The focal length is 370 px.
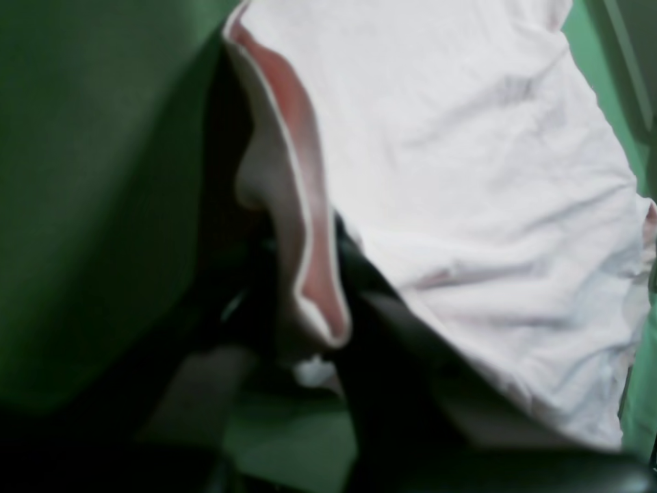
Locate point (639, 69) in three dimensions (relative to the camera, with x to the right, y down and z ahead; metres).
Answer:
(0.525, -0.300, 0.677)

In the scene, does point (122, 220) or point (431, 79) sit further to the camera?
point (431, 79)

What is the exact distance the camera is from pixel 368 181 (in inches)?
9.87

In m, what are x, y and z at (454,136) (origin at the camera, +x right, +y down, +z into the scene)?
(0.101, -0.089, 0.313)

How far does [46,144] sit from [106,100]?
0.03 m

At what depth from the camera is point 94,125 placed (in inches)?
5.97

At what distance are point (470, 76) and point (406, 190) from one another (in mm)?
131

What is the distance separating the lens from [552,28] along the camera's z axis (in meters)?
0.41

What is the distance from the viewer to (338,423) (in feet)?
0.76

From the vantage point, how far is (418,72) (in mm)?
285

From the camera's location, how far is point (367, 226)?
0.25 meters

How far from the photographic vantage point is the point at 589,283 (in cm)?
49.5

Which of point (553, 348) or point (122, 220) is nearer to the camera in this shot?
point (122, 220)

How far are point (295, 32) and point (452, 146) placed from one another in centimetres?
15.5

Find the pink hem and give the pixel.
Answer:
(319,273)

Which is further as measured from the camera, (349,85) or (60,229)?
(349,85)

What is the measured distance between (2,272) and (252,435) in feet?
0.46

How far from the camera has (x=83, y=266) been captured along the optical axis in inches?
5.81
